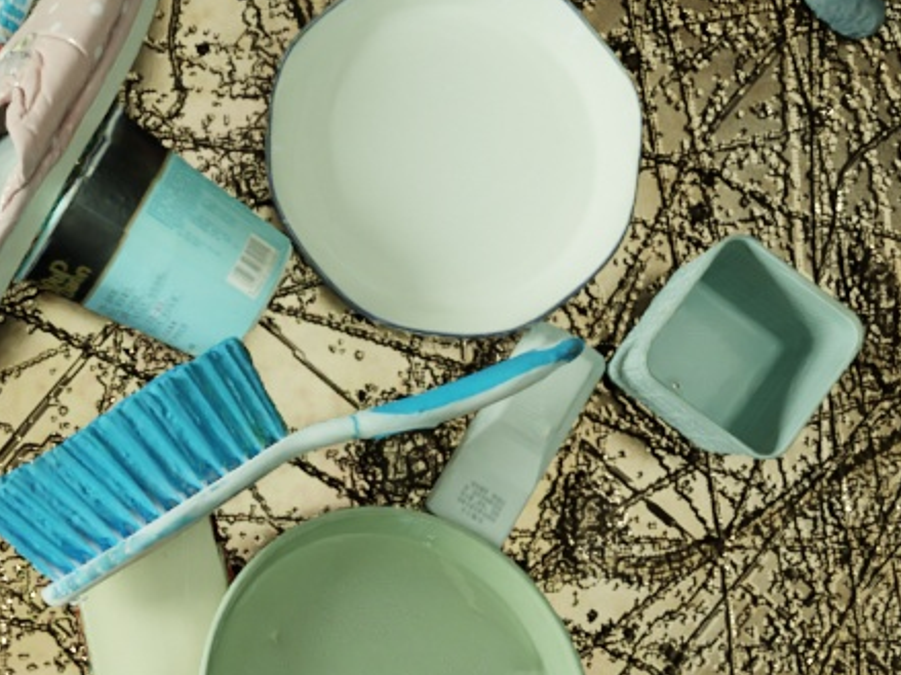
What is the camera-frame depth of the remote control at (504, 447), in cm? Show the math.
Edge pixels: (575, 336), (462, 527)
Actual size across the line of sight: about 12.2 cm
Apparent size = sqrt((575 - 462)^2 + (527 - 336)^2) = 222 px
Focal length: about 1880 px
Distance from the camera = focal length * actual size / apparent size = 1880 * 12.2 / 222 = 103.3 cm
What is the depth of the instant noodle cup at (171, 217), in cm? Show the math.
Edge pixels: (66, 191), (266, 305)
Actual size across the line of sight: about 12.2 cm
Apparent size = sqrt((266 - 66)^2 + (305 - 191)^2) = 230 px
Distance from the camera = focal length * actual size / apparent size = 1880 * 12.2 / 230 = 99.7 cm
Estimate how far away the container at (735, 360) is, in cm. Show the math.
Edge pixels: (800, 272), (679, 433)
Actual size across the line of sight: about 10.7 cm
Apparent size = sqrt((800 - 679)^2 + (433 - 272)^2) = 201 px
Distance from the camera = focal length * actual size / apparent size = 1880 * 10.7 / 201 = 100.1 cm
